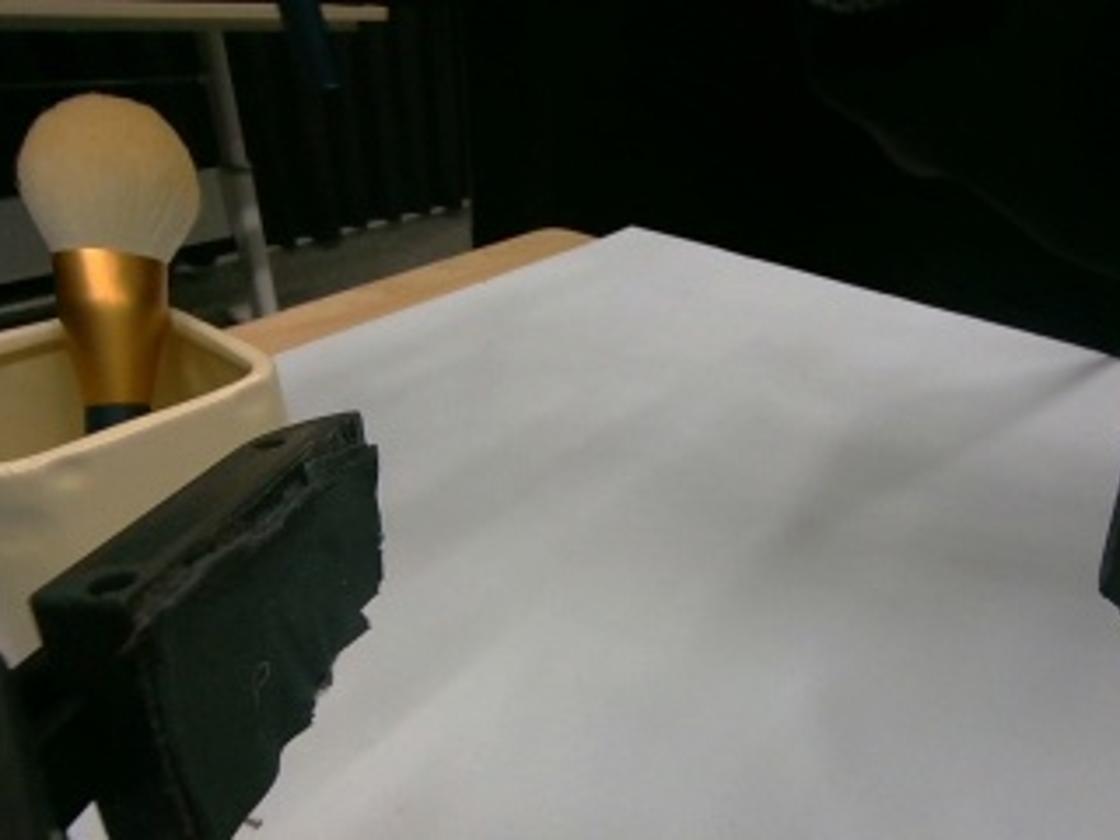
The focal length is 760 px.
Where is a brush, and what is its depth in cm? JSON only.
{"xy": [110, 183], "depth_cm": 22.1}
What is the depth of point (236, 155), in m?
1.567
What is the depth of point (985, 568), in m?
0.339
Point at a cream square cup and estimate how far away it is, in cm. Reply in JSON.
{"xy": [36, 488], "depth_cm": 17.6}
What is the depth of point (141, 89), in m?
1.650
